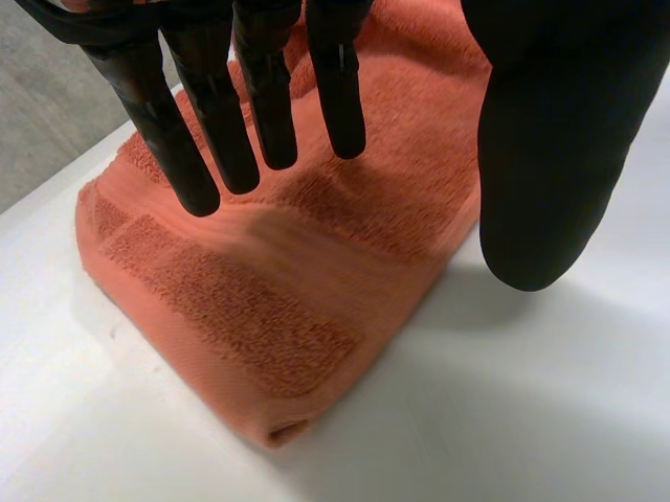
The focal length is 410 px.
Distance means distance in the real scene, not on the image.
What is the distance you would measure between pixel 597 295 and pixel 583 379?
0.139 ft

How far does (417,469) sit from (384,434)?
0.020 meters

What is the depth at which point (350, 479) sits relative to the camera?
6.84 inches

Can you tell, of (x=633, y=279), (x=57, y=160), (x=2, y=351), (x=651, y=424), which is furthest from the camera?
(x=57, y=160)

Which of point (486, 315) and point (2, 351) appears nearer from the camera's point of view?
point (486, 315)

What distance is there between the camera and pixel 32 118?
1.872 feet

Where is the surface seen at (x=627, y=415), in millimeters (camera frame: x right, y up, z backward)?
(116, -64, -162)

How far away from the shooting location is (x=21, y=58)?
1.807 ft

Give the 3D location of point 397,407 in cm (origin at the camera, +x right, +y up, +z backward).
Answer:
(2.8, -7.0, -18.9)

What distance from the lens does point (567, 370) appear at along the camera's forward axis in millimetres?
180

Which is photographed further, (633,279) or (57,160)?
(57,160)

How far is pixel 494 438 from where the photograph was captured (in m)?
0.170

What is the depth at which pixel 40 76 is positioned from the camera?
56.9 cm

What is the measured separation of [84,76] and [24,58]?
0.232 ft

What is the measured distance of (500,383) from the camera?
0.183 m

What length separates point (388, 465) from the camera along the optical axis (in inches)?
6.83

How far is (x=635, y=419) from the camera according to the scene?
0.527ft

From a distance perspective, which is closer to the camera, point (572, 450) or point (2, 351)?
point (572, 450)

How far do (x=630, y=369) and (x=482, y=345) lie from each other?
0.060 metres

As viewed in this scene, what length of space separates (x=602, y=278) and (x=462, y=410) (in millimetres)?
95

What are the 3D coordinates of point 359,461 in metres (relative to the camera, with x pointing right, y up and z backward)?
(0.010, -0.090, -0.177)

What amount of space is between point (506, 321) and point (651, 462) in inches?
2.93

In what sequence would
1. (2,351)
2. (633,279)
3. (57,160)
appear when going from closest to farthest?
(633,279) → (2,351) → (57,160)
